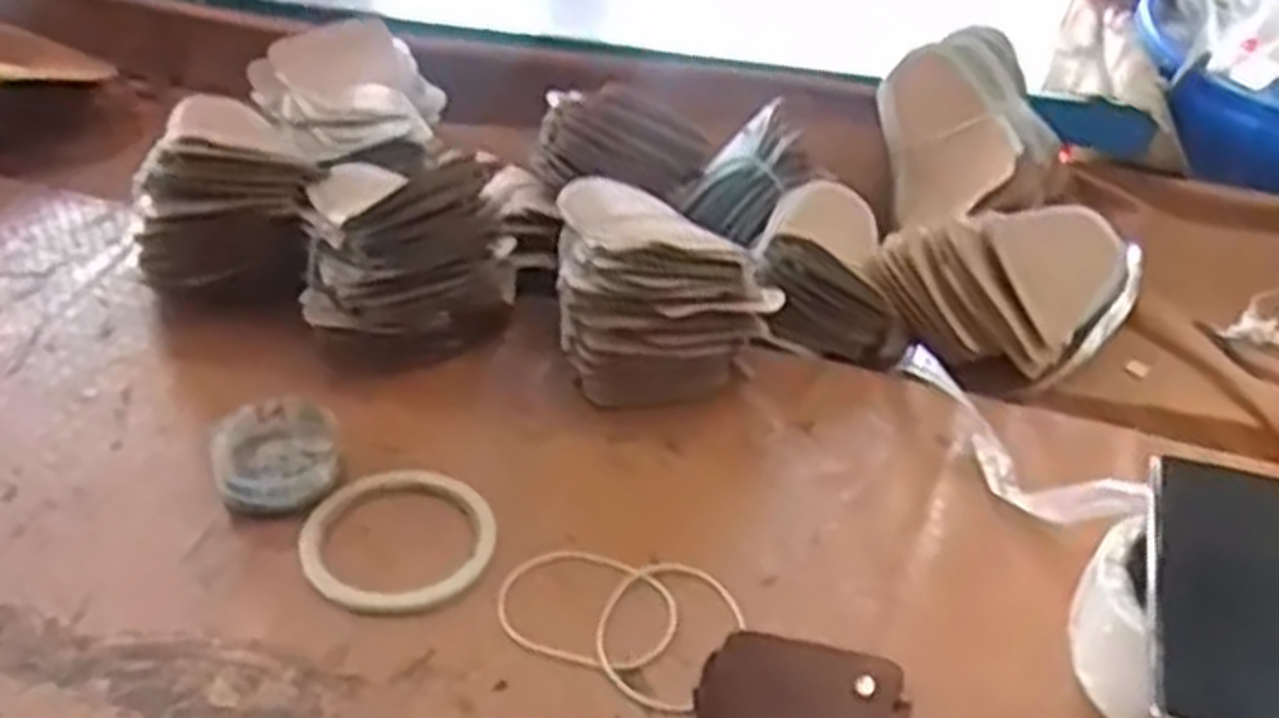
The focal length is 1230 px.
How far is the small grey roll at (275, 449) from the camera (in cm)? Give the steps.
Edge pixels: (209, 455), (340, 455)
Real span ≈ 6.8 cm
Span in the image = 340 - 209 = 131 px
Depth = focal length · real span / span in the image = 1230 · 6.8 / 131 = 63.8 cm
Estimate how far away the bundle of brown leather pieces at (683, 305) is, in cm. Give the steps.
Edge pixels: (613, 179), (613, 407)
Real span ≈ 13.6 cm
Span in the image = 407 - 179 = 228 px
Depth = focal length · real span / span in the image = 1230 · 13.6 / 228 = 73.4 cm
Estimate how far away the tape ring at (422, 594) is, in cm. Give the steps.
Edge pixels: (297, 542), (496, 540)
Real span ≈ 9.9 cm
Span in the image = √((496 - 297)² + (542 - 540)²) = 199 px
Depth = focal length · real span / span in the image = 1230 · 9.9 / 199 = 61.2 cm
